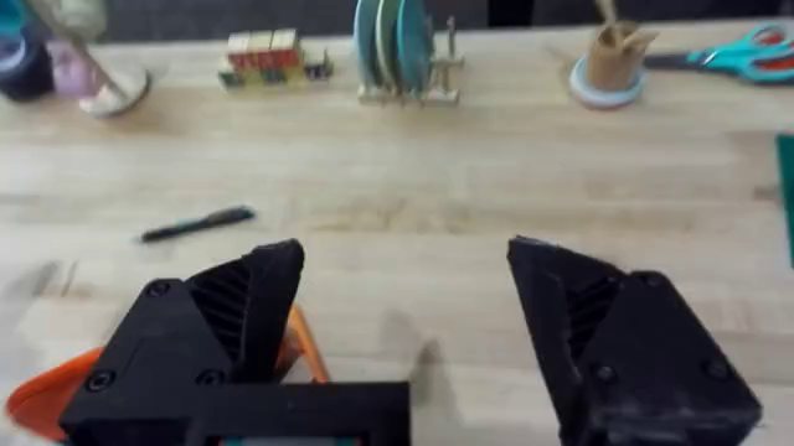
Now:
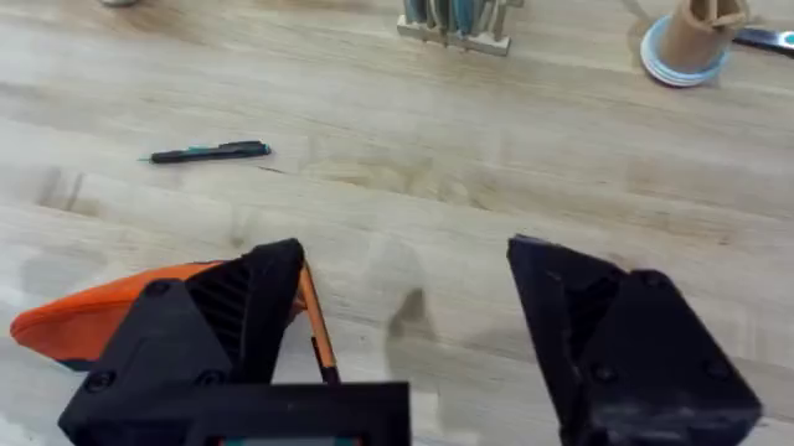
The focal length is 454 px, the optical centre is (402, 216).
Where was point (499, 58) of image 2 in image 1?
[451, 108]
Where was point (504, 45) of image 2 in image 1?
[453, 96]
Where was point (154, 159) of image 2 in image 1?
[145, 237]
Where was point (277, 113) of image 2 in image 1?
[258, 181]
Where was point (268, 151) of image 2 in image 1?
[252, 214]
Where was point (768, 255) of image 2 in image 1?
[729, 234]
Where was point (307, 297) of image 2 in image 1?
[304, 341]
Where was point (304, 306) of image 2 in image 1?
[303, 350]
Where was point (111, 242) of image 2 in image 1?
[103, 321]
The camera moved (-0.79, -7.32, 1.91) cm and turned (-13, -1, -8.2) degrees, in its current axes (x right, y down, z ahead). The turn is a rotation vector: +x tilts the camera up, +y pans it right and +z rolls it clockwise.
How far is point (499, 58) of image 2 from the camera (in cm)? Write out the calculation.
Match in image 1: (451, 108)
Lens distortion: small
With the camera's turn undone = (451, 108) rotated by (13, 1, 8.2) degrees = (488, 1)
Disparity in y = 1 - 58 = -57 px
Pixels from centre = 1 - 216 = -215 px
Depth = (focal length * move down - pixels from centre * move ahead) / disparity = (454 * (-7.32) - (-215) * 1.91) / (-57) = (-3323.28 - (-410.65)) / (-57) = -2912.63 / (-57) = 51.1 cm
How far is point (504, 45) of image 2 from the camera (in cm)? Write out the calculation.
Match in image 1: (453, 96)
Lens distortion: small
With the camera's turn undone = (453, 96) rotated by (13, 1, 8.2) degrees = (492, -13)
Disparity in y = -13 - 45 = -58 px
Pixels from centre = -13 - 216 = -229 px
Depth = (focal length * move down - pixels from centre * move ahead) / disparity = (454 * (-7.32) - (-229) * 1.91) / (-58) = (-3323.28 - (-437.39)) / (-58) = -2885.89 / (-58) = 49.8 cm
